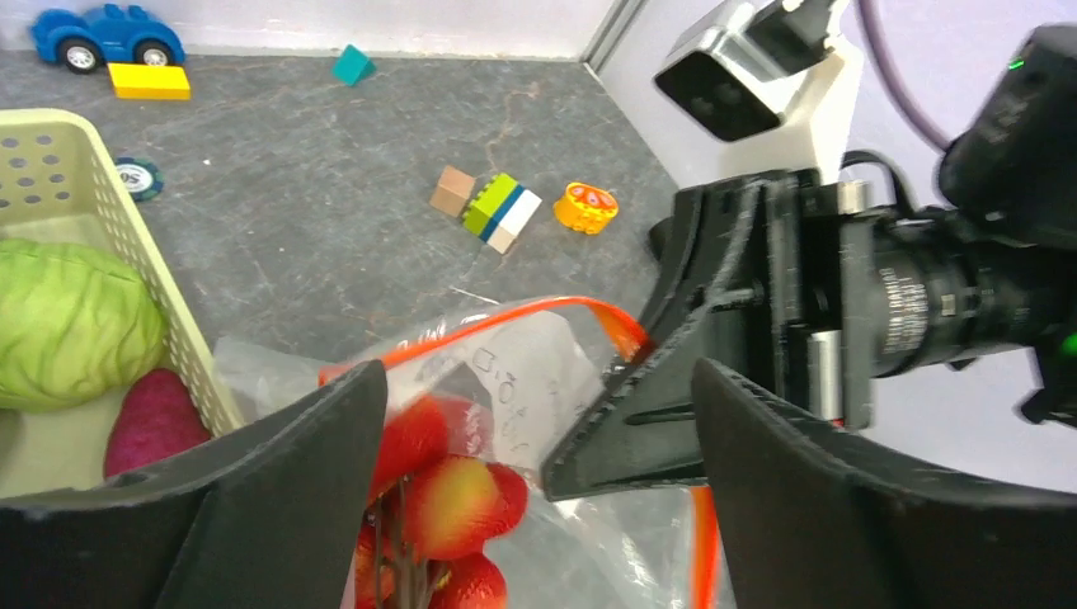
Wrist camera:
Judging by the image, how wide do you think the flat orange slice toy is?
It's about 2.4 inches across.

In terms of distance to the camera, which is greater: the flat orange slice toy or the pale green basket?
The flat orange slice toy is further away.

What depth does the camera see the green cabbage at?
Around 10.0 inches.

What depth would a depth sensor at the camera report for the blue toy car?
The blue toy car sits about 16.8 inches away.

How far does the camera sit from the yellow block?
It's 17.1 inches away.

